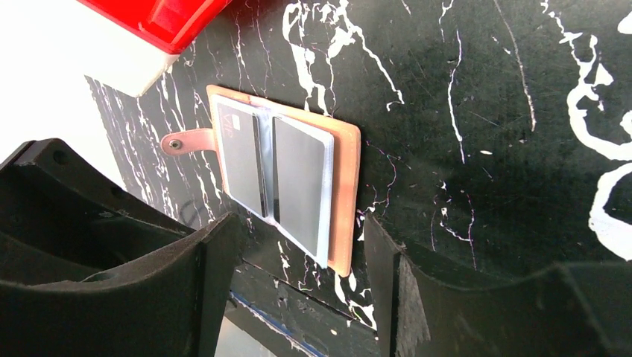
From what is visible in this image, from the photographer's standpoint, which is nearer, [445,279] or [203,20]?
[445,279]

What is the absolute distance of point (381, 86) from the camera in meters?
0.157

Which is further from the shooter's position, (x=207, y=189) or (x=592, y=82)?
(x=207, y=189)

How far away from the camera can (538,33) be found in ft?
0.355

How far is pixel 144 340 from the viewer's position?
6.7 centimetres

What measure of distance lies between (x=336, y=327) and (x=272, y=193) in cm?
12.5

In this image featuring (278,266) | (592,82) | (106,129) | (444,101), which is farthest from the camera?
(106,129)

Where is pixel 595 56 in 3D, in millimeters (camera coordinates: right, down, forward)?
(87, -40, 100)

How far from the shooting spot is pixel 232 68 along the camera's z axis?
0.791 feet

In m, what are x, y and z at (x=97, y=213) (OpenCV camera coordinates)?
(-0.113, 0.016, 0.165)

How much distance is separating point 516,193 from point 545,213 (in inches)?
0.49

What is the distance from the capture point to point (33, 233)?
0.464 feet

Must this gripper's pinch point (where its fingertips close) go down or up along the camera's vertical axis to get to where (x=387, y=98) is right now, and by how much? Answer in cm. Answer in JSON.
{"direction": "up", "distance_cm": 5.8}

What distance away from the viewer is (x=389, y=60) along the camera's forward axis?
0.150 meters

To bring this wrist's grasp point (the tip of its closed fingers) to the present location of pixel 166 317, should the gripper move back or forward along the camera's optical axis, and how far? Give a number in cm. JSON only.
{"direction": "back", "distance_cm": 7.3}

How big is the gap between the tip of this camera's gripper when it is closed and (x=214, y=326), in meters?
0.057

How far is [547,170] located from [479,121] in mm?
31

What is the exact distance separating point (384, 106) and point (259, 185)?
0.124m

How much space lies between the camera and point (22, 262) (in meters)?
0.132

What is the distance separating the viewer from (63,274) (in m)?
0.142

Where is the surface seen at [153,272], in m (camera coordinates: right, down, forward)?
(-0.039, 0.022, 0.077)

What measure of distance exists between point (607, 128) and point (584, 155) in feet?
0.036

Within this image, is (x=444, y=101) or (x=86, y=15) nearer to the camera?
(x=444, y=101)

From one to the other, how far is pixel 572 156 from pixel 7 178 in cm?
23.0

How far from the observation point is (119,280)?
0.070m

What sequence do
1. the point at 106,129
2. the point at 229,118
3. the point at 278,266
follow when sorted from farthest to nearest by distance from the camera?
the point at 106,129
the point at 278,266
the point at 229,118

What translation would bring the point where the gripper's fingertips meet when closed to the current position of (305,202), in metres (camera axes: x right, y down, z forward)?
(0.000, -0.004, 0.066)
